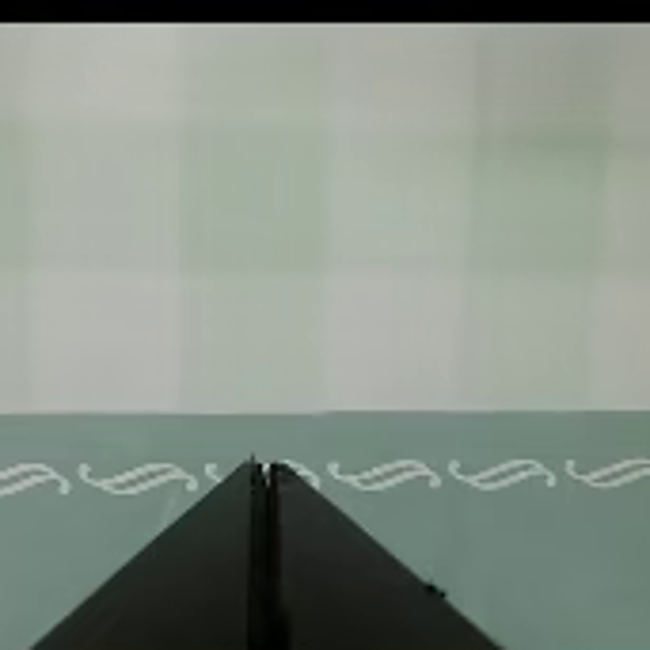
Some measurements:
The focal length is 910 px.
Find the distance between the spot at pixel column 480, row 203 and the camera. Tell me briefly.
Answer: Maybe 260 mm.
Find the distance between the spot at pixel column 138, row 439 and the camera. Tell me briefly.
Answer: Maybe 254 mm.
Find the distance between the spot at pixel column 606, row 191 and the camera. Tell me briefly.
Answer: Maybe 265 mm.
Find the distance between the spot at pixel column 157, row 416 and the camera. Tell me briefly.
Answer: Maybe 254 mm.
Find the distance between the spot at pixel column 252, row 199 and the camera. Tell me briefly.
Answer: Maybe 252 mm.
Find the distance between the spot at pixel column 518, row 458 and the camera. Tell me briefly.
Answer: Maybe 270 mm.
